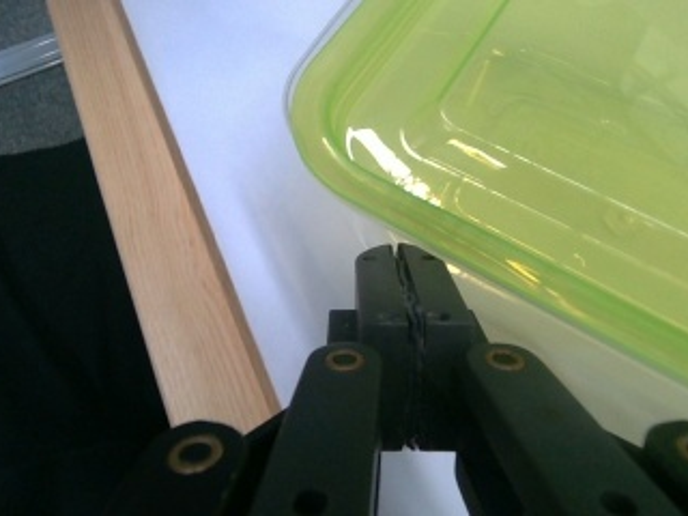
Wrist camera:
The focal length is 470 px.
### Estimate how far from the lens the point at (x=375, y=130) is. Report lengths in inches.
Roughly 6.0 in

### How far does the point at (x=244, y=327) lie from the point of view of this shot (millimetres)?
Roughly 144 mm

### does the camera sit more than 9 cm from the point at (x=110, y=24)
Yes

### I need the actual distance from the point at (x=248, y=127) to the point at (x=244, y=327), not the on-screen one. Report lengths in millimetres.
Roughly 65 mm

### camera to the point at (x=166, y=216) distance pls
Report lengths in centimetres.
Roughly 16.2 cm

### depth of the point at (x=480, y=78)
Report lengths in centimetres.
Roughly 15.6 cm

